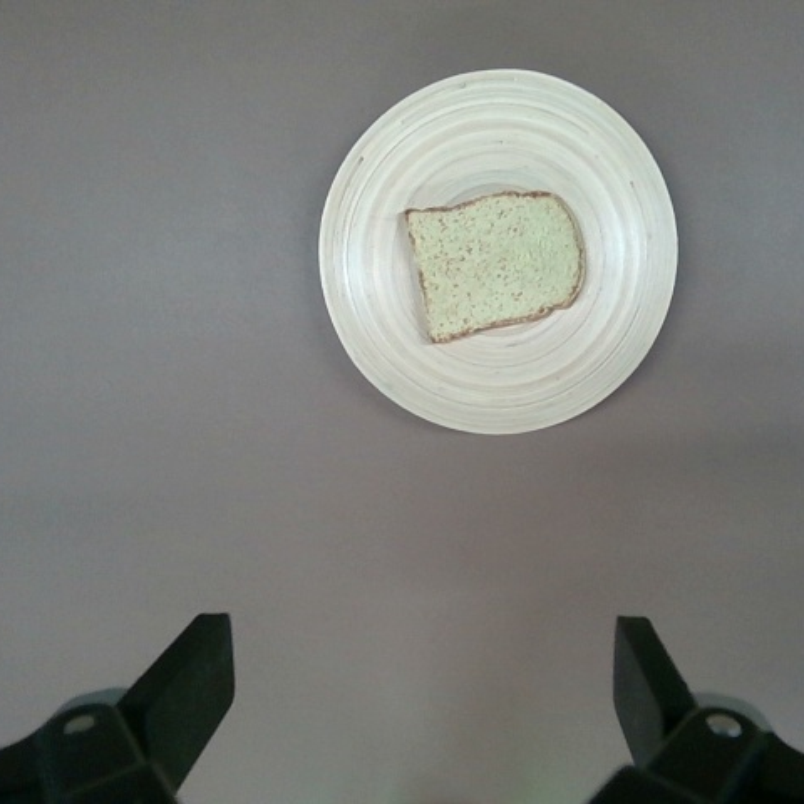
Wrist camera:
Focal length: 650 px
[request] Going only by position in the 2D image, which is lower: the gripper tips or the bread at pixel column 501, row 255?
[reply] the gripper tips
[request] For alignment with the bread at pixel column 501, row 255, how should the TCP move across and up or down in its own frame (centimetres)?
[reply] 4.2 cm right / 15.9 cm up
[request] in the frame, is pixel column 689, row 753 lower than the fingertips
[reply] yes
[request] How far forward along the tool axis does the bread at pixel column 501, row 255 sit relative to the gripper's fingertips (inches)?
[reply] 16.1 in
